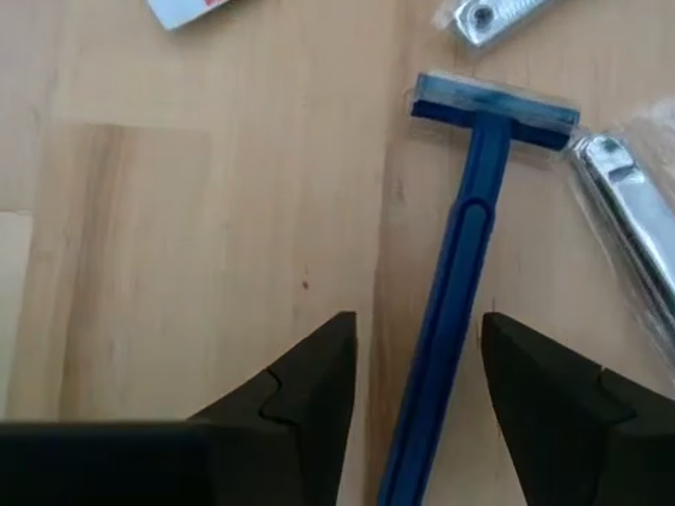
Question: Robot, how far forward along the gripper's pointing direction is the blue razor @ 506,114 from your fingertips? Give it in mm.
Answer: 18 millimeters

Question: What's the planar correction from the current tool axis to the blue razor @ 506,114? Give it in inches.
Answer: Right by 0.8 inches, up by 2.0 inches

